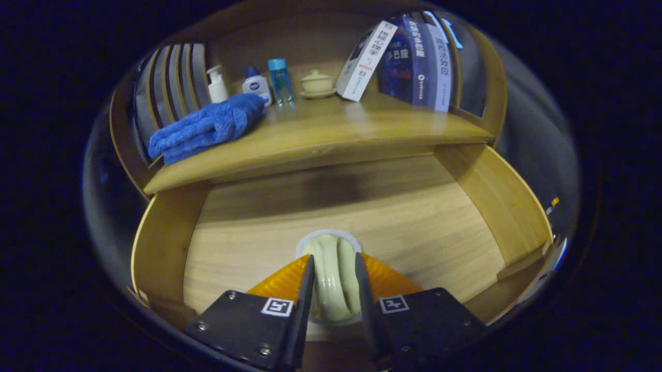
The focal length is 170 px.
**what depth is the surface at (449, 200) at**
8.9 inches.

**Depth of the surface at (321, 75) from the viewer?**
10.6 inches.

**Give me the depth of the surface at (206, 173).**
5.4 inches.

**So how far away from us is the surface at (441, 238) in this picture?**
7.1 inches.

**Could you estimate how much farther the surface at (347, 219) is from the camera than the surface at (320, 267)?**
3.6 inches.

**i need the depth for the surface at (356, 217)**
8.9 inches.

